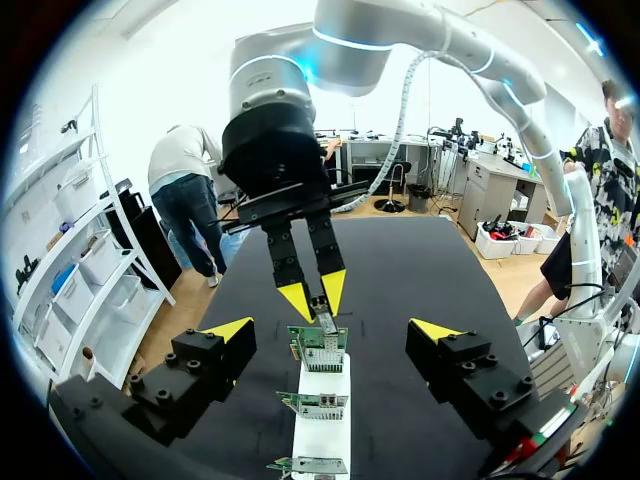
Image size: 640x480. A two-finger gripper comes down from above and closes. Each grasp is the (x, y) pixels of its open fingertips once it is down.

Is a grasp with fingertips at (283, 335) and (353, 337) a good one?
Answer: Yes

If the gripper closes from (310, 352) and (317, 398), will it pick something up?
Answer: No

